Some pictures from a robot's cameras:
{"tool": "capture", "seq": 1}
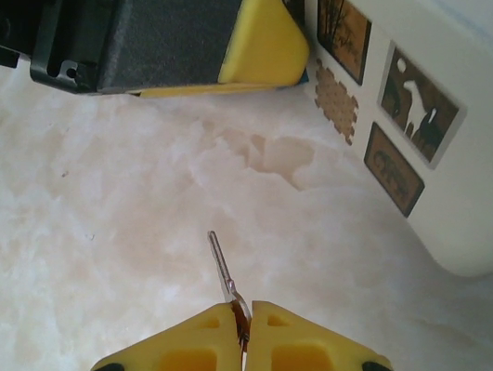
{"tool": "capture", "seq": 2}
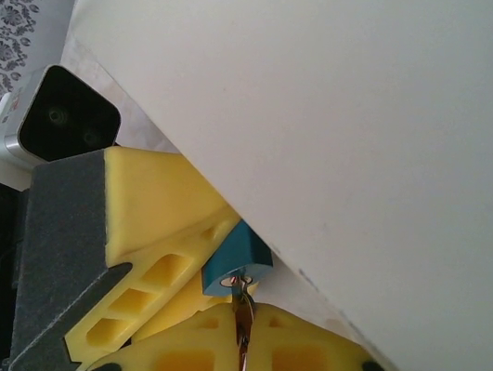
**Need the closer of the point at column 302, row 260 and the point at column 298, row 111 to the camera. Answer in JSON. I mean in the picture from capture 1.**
{"result": "point at column 302, row 260"}

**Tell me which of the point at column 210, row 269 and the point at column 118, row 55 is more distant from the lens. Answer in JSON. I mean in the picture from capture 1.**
{"result": "point at column 210, row 269"}

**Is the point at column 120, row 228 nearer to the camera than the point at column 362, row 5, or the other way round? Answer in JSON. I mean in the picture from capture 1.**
{"result": "point at column 362, row 5"}

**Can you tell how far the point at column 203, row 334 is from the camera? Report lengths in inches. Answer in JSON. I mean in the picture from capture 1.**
{"result_in": 2.9}

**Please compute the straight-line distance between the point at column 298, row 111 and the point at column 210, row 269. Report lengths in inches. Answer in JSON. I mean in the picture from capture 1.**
{"result_in": 4.0}

